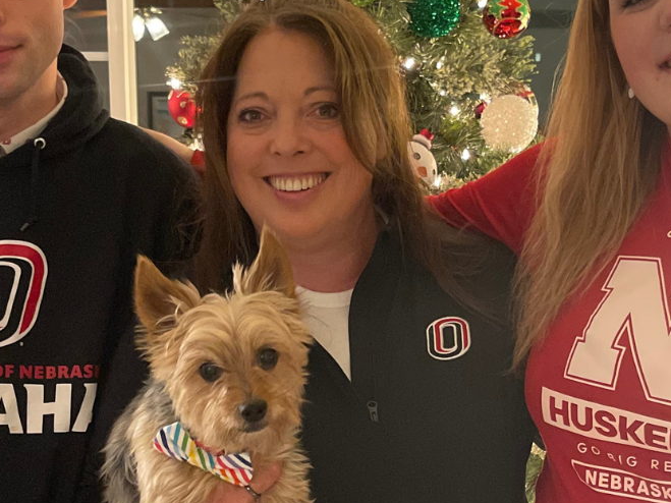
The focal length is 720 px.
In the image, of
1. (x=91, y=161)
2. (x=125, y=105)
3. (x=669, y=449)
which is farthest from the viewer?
(x=125, y=105)

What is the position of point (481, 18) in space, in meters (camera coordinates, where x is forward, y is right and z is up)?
(2.86, 0.58, 0.93)

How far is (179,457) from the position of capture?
1.26 m

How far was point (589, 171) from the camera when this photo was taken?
166cm

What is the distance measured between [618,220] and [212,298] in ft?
2.92

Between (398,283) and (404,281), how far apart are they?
0.02 meters

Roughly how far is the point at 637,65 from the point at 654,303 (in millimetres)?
491

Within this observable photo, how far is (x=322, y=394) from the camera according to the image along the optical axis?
1445mm

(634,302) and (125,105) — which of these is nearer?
(634,302)

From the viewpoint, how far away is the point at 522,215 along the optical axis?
1.82m

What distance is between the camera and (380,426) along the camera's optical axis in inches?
57.4

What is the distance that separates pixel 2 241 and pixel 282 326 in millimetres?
687

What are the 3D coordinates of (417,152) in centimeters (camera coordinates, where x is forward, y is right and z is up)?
(250, 29, 35)

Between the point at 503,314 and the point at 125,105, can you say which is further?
the point at 125,105

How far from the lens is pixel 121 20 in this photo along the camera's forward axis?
160 inches

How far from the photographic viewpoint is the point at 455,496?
148cm

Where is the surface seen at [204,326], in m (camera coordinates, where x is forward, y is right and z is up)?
(1.25, -0.23, -0.13)

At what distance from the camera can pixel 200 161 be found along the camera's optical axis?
5.88 ft

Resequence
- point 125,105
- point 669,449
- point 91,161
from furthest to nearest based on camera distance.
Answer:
point 125,105, point 91,161, point 669,449

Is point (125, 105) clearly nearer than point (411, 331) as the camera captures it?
No

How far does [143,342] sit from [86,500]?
0.44 metres

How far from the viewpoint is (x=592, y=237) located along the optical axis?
5.17ft

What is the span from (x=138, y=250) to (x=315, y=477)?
23.7 inches
